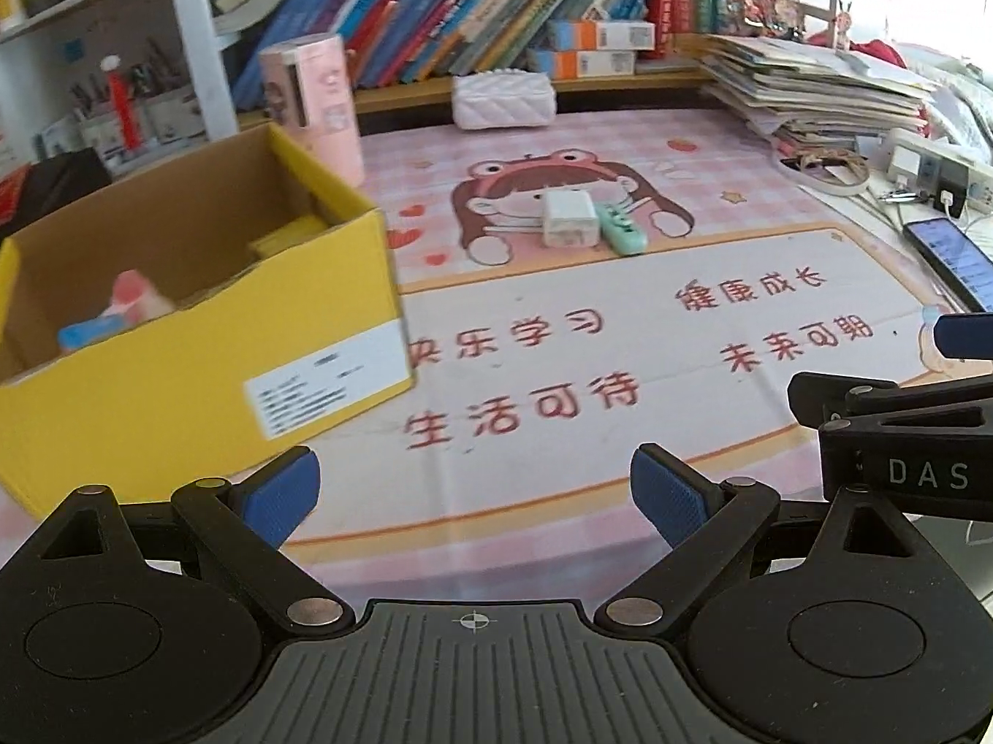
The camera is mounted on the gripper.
Out of the white charger block at <569, 217> and the white quilted pouch, which is the smaller object in actual size?
1. the white charger block
2. the white quilted pouch
Answer: 1
If the pink cylinder stays put, which way does the white charger block at <569, 217> go to reach it, right or left?
1. left
2. right
Answer: 1
How should the white quilted pouch at <505, 98> be displaced, using the camera's left/right, up/down and forward/back directions, so that it sits where the yellow cardboard box at <183, 358> is?
1. right 0.165 m, then up 0.280 m, then back 0.386 m
2. left 0.165 m, then down 0.280 m, then back 0.386 m
3. left 0.165 m, then up 0.280 m, then back 0.386 m
4. right 0.165 m, then down 0.280 m, then back 0.386 m
Answer: 2
